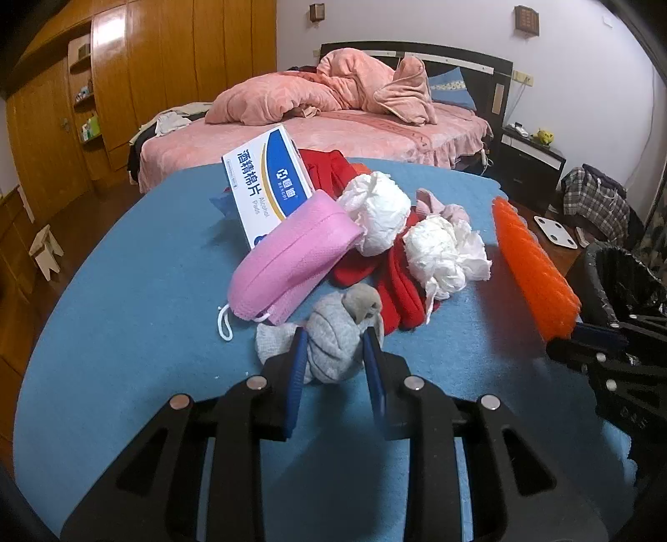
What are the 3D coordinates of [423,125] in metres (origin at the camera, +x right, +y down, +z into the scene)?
(0.377, -0.636, 0.920)

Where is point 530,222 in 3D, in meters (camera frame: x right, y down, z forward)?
(1.242, -0.329, 1.256)

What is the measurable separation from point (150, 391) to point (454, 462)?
174 millimetres

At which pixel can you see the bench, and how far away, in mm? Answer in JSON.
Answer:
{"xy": [146, 292], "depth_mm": 185}

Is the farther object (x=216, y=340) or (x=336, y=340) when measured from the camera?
(x=216, y=340)

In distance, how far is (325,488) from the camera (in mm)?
96

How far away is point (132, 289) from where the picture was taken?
7.32 inches

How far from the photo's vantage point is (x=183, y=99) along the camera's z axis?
6.444 ft

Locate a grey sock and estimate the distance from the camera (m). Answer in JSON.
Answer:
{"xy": [334, 334], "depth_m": 0.122}

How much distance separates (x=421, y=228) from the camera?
0.161 meters

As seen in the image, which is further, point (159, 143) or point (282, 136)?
point (159, 143)

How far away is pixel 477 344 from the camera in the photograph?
157mm

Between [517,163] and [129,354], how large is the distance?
1.968 m

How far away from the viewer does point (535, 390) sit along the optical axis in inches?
4.94

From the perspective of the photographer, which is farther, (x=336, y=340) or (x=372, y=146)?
(x=372, y=146)

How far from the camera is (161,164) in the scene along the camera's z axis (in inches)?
28.32

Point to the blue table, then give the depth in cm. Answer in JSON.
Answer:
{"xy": [125, 317], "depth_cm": 16.3}

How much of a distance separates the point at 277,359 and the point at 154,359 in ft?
0.394

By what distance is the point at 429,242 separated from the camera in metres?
0.155

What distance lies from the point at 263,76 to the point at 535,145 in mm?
1722
